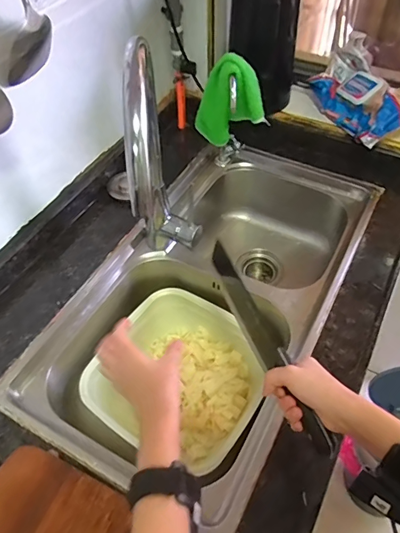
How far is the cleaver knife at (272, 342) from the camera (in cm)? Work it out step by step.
Edge pixels: (213, 248), (329, 455)
Actual size across the line of sight ≈ 30.8 cm
Size in pixels = √((329 − 213)² + (455 − 248)²) = 237 px
Focal length ≈ 430 px
Depth = focal length × actual size / size in pixels = 430 × 30.8 / 237 = 55.9 cm
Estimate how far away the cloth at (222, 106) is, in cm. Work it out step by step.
Edge pixels: (225, 53), (225, 146)
Actual size across the line of sight ≈ 17.1 cm
Size in pixels = 146 − 53 = 93 px
Depth = focal length × actual size / size in pixels = 430 × 17.1 / 93 = 79.1 cm
